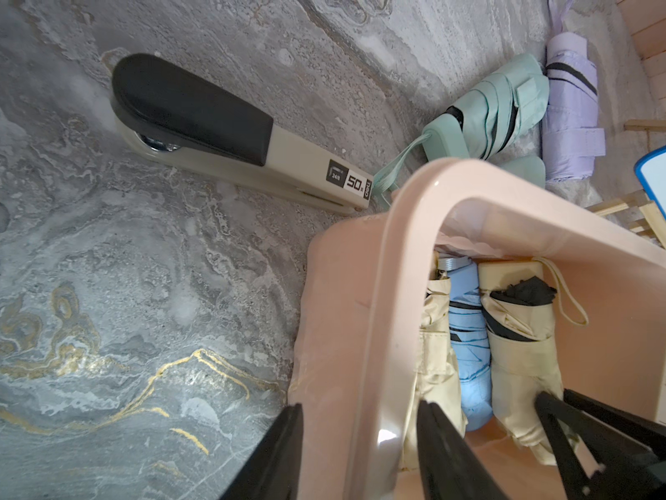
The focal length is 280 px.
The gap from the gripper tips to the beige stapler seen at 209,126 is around 131 millimetres.
